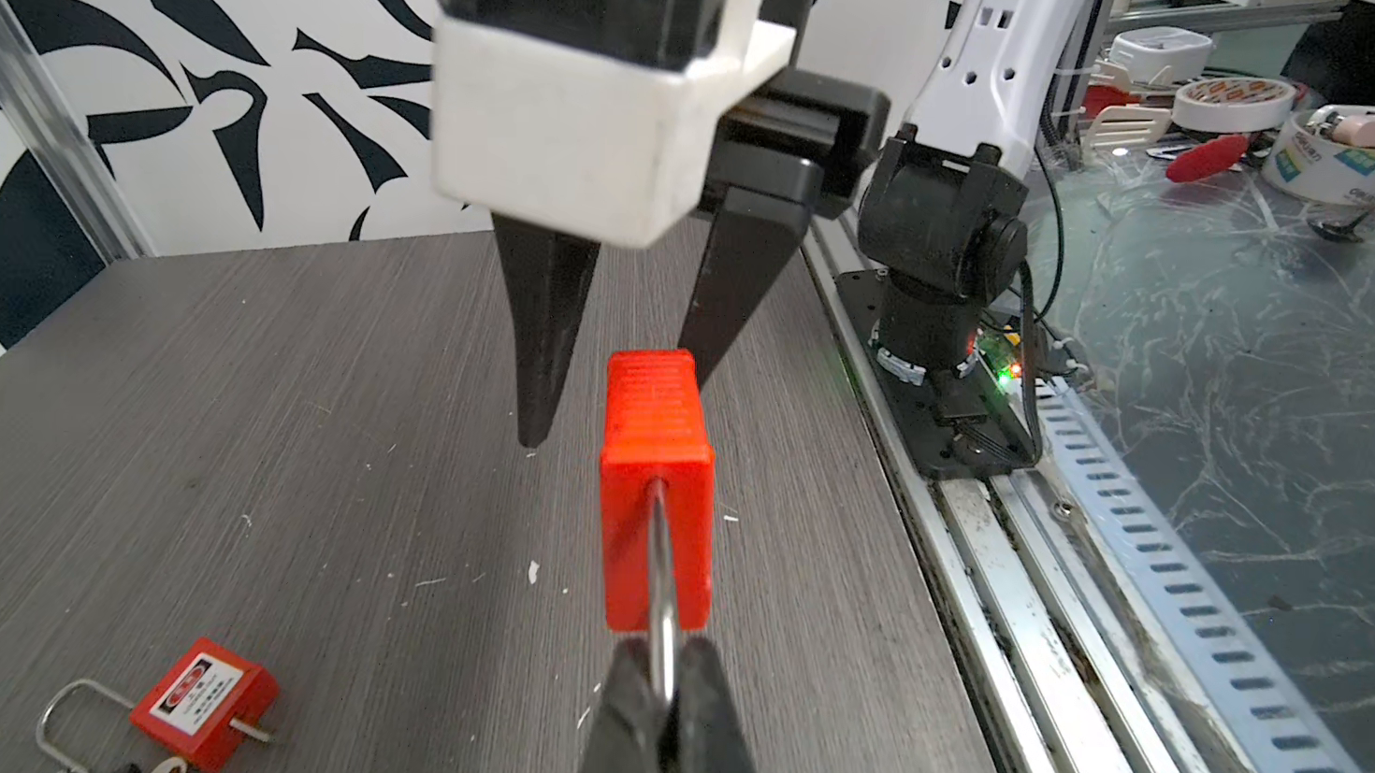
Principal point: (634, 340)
Query: Suppose the camera sits at the origin with axes x right, y down, z forward. Where, in mm, is the red padlock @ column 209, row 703?
Result: (-206, 163, 285)
